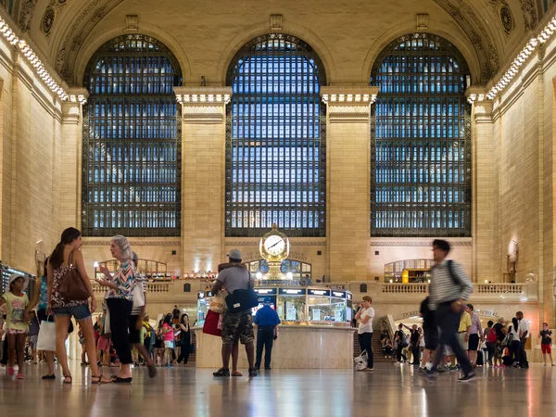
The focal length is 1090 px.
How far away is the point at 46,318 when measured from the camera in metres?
13.9

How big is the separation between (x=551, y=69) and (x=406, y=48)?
11.1 m

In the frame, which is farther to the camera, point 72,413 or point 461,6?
point 461,6

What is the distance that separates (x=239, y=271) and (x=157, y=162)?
34.0 meters

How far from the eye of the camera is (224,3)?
48406 mm

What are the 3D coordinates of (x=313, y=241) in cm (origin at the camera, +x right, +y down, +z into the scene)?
(157, 144, 4794)

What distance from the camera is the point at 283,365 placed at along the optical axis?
2270cm

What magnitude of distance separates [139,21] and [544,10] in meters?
18.3

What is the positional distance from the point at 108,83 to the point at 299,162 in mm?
9272

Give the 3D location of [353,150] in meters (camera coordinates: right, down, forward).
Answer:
(3.29, -2.52, 47.62)

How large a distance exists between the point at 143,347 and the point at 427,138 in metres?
36.8

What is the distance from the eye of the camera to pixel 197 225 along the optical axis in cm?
4756

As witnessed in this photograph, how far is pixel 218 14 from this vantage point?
159ft

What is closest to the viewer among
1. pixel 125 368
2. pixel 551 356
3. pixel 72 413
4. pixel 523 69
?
pixel 72 413

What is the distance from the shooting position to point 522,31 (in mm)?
41688

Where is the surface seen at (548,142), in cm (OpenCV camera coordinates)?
(954, -234, 3859)

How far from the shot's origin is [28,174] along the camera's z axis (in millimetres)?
41969

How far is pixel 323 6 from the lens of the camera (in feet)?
159

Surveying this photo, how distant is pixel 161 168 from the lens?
48.8m

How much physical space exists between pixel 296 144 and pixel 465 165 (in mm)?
7600

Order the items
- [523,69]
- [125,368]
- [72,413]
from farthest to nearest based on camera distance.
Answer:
[523,69]
[125,368]
[72,413]

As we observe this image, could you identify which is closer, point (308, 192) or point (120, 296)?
point (120, 296)

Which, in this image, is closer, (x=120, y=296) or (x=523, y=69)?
(x=120, y=296)
